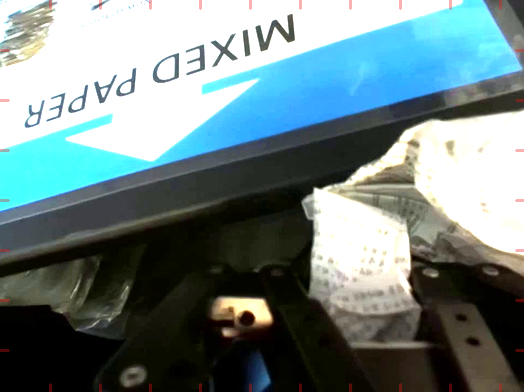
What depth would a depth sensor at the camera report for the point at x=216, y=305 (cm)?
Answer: 10.7 cm
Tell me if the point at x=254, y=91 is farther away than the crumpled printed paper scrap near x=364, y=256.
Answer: yes
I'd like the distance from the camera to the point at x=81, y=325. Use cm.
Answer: 33.9 cm
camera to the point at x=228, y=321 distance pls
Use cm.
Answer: 10.1 cm
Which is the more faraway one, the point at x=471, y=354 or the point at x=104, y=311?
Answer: the point at x=104, y=311
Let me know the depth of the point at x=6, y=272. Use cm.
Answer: 18.7 cm
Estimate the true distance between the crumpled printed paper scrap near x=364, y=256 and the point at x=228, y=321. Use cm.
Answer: 4.5 cm
